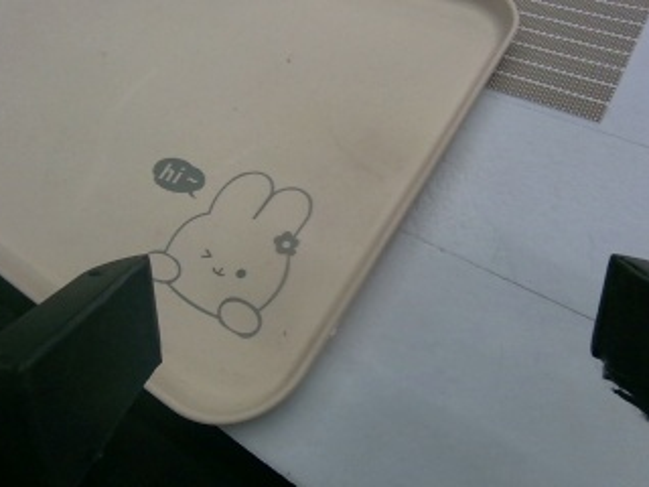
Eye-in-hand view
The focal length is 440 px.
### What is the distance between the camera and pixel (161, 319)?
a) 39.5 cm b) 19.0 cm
b

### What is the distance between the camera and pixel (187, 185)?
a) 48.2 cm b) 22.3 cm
b

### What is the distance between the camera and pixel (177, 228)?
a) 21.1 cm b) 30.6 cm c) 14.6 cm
a

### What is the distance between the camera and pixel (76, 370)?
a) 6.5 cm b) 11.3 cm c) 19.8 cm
a

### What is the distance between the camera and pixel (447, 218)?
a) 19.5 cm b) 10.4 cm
a

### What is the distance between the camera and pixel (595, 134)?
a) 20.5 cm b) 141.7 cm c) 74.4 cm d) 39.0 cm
a

